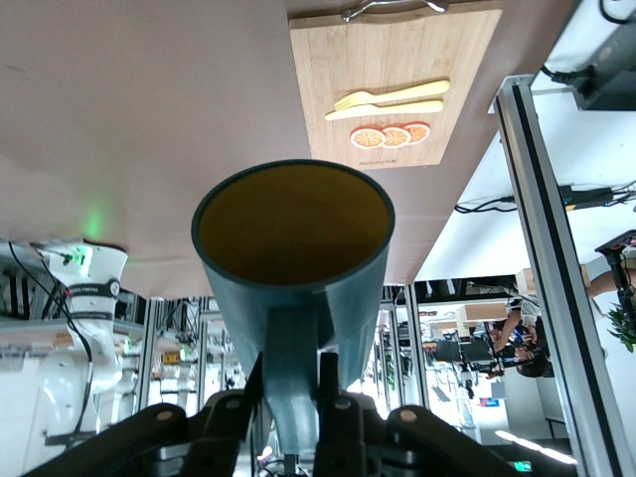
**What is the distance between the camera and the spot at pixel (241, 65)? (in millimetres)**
502

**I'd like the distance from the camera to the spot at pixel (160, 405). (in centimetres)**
11.3

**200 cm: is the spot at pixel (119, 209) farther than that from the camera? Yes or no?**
No

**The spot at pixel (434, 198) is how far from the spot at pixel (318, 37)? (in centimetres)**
54.4

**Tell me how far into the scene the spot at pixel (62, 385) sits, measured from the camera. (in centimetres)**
92.9

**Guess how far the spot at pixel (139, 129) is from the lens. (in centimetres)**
61.6

